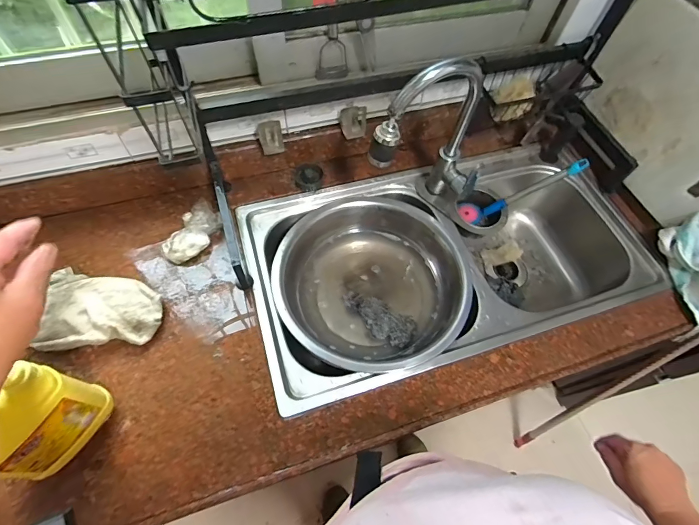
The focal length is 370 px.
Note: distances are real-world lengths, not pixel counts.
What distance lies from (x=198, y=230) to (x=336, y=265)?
0.287 m

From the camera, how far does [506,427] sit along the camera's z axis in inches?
49.03

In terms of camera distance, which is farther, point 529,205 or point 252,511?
point 252,511

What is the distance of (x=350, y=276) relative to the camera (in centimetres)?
80.4

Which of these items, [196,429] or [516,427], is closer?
[196,429]

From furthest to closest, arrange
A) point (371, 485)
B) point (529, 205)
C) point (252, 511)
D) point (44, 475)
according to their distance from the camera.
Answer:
point (252, 511)
point (529, 205)
point (44, 475)
point (371, 485)

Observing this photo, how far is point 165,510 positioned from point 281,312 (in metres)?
0.327

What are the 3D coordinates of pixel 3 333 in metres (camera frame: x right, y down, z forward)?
(-0.253, 0.052, 0.269)

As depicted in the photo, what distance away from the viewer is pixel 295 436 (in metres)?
0.561

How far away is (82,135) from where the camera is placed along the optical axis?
0.637 m

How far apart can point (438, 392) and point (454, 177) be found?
42.2 cm

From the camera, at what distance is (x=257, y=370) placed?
0.606 m

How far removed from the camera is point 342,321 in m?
0.751

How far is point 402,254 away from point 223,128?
452 mm

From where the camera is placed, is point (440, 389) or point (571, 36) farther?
point (571, 36)

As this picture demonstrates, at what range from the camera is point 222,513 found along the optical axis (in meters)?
1.082

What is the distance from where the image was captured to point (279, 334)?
0.652m

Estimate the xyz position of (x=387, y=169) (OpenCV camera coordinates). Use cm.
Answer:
(8.6, -20.9, 83.0)

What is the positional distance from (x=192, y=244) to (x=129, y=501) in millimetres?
405

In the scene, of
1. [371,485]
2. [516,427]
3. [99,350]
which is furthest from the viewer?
[516,427]

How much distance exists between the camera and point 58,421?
459 mm

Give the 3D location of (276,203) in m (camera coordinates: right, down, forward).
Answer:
(-0.156, -0.125, 0.785)

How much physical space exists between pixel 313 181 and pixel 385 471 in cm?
56.4
